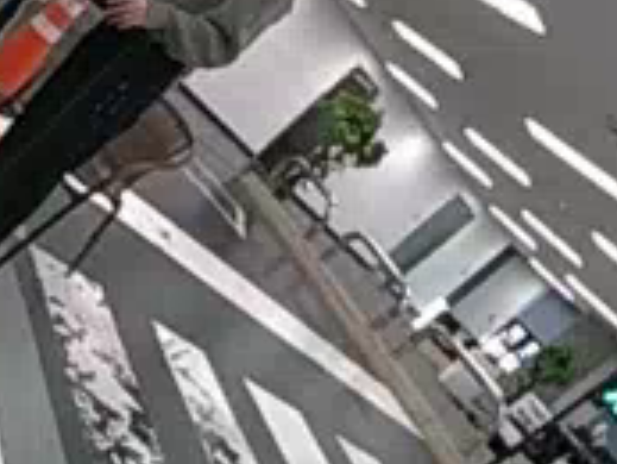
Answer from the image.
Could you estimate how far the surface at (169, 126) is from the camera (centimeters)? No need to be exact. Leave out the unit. 251
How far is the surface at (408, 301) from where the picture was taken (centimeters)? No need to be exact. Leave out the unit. 797
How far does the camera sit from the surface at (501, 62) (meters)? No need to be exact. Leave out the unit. 6.22
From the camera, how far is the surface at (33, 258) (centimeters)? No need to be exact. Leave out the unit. 281
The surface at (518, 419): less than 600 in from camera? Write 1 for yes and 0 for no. 1
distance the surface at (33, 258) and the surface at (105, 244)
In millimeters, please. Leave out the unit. 804
